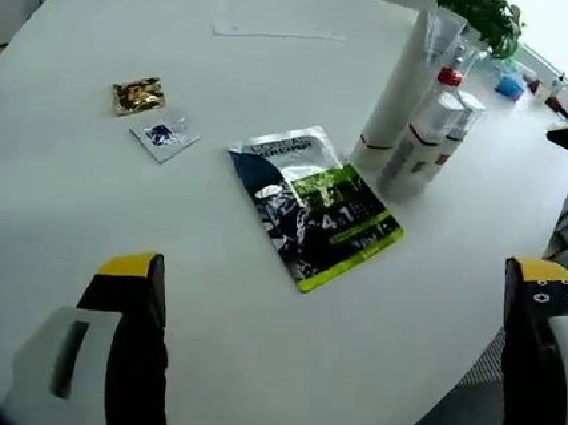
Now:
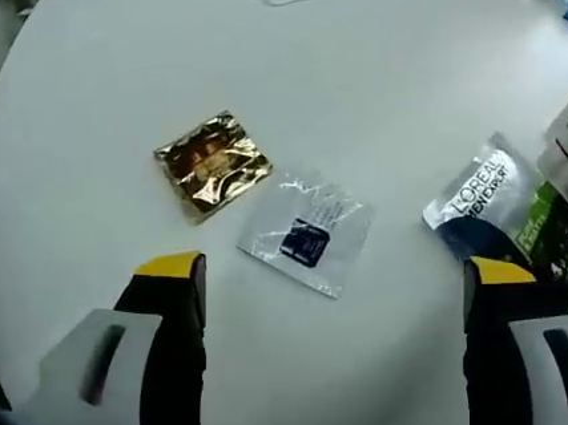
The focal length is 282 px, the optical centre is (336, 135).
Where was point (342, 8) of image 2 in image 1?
[258, 44]
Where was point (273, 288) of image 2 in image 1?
[134, 149]
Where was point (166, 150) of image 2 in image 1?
[120, 85]
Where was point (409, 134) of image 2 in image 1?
[248, 111]
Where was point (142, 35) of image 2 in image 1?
[132, 30]
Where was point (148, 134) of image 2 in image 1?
[114, 77]
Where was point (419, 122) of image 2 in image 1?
[260, 107]
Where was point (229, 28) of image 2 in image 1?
[182, 40]
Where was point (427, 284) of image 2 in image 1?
[211, 177]
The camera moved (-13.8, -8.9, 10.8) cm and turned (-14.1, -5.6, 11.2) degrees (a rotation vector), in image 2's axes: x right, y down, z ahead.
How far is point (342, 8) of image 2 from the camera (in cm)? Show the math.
In image 1: (258, 44)
Lens distortion: too large to triangulate
Depth ≈ 31.3 cm
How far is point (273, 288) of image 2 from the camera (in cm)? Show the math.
In image 1: (134, 149)
Lens distortion: too large to triangulate
Depth ≈ 13.0 cm
